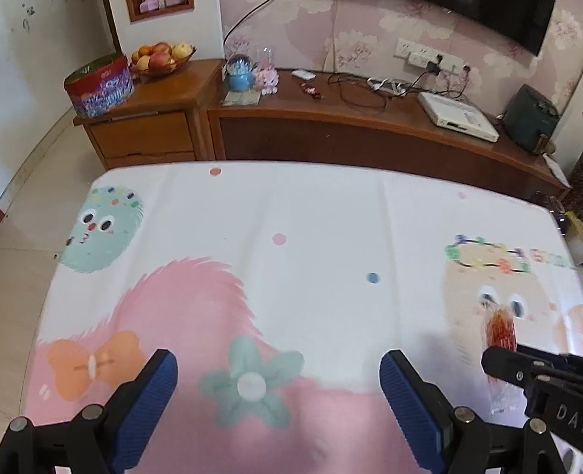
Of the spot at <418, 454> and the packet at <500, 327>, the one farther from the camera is the packet at <500, 327>.
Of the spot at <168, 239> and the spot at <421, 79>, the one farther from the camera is the spot at <421, 79>.
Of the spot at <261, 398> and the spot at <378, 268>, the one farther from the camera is the spot at <378, 268>.
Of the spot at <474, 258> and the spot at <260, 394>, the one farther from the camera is the spot at <474, 258>.
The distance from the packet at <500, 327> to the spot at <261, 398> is 17 cm.
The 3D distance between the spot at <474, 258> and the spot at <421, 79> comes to 122 cm.
